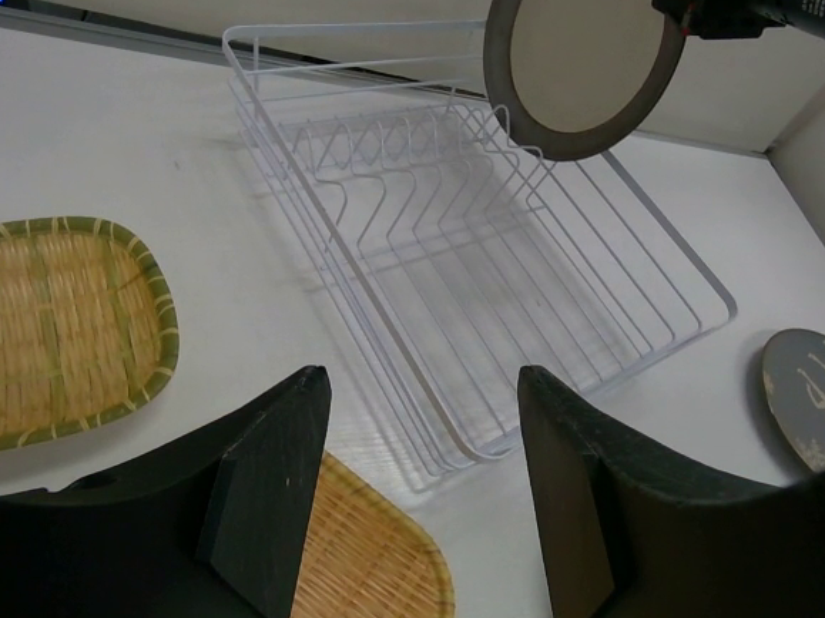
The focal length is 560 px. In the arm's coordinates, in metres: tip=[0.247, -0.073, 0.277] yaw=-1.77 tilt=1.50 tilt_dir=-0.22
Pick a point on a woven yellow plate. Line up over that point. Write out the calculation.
Woven yellow plate: pixel (79, 313)
Going straight down, the gripper lands at: (299, 566)
Error right in the picture ≈ -0.178 m
Error up in the picture ≈ 0.152 m
Picture right, in the arm's axes = (cos(yaw), sin(yaw)) = (cos(-1.77), sin(-1.77)) = (-0.198, -0.980)
Picture up, in the arm's axes = (-sin(yaw), cos(yaw)) = (0.980, -0.198)
Move = error right × picture right + error up × picture up = -0.178 × (-0.198, -0.980) + 0.152 × (0.980, -0.198) = (0.184, 0.144) m
Goal = tip + move = (0.247, -0.073) + (0.184, 0.144) = (0.431, 0.071) m
Length of the move = √(0.184² + 0.144²) = 0.234 m
Lined up before the move (within 0.02 m)? 0.234 ≥ 0.02, so no
